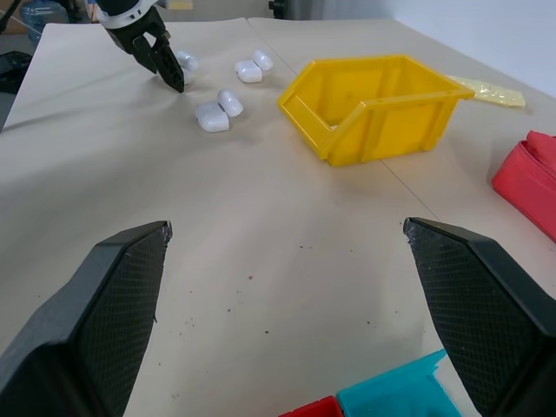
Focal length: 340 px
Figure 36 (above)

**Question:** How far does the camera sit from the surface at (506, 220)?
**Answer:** ~0.343 metres

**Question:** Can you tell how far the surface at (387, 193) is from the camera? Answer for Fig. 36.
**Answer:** ~0.360 metres

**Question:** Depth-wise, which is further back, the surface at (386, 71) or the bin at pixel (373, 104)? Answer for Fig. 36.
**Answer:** the surface at (386, 71)

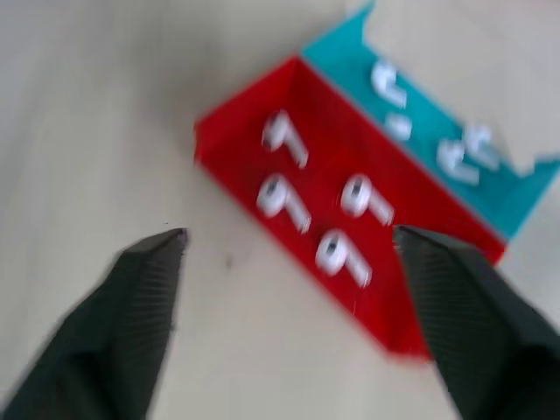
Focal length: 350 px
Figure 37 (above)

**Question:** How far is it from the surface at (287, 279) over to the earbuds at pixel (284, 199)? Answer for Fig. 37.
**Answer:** ~0.046 metres

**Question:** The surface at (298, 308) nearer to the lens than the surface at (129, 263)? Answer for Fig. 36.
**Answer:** no

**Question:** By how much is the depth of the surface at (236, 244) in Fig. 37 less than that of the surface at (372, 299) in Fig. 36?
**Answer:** 0.067 metres

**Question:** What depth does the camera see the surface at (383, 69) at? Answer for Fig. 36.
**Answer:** ~0.453 metres

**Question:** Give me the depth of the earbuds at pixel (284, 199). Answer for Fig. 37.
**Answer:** ~0.207 metres

